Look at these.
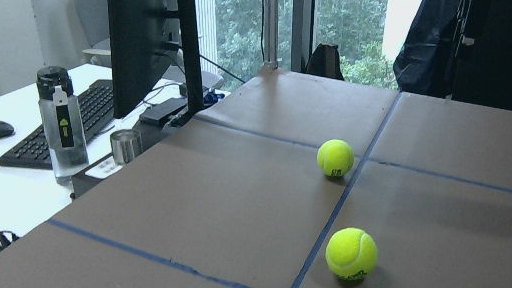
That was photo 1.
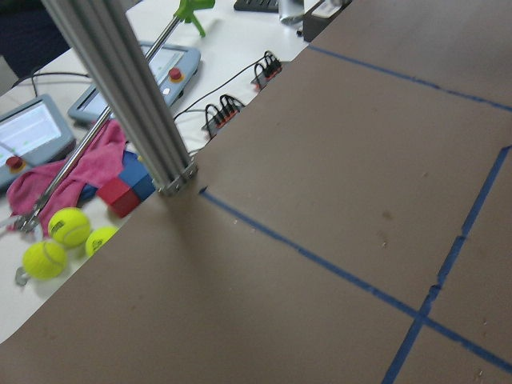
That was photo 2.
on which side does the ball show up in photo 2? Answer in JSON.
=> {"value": "left"}
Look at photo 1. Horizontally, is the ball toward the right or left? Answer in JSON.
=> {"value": "right"}
